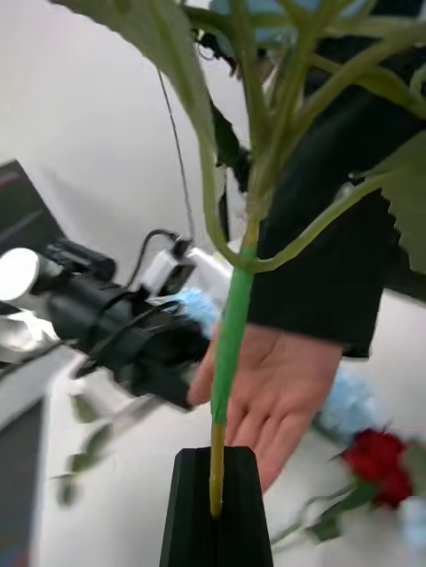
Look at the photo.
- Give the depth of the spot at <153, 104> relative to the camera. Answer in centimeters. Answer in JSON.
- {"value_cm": 181.8}
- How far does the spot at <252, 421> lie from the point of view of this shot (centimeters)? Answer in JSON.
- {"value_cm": 25.6}
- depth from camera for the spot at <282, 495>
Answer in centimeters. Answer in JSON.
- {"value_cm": 42.8}
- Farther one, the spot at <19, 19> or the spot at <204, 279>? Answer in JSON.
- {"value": "spot at <19, 19>"}
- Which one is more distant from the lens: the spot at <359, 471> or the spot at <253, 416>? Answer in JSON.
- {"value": "spot at <359, 471>"}
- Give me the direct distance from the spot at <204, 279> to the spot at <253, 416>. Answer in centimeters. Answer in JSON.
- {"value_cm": 67.1}
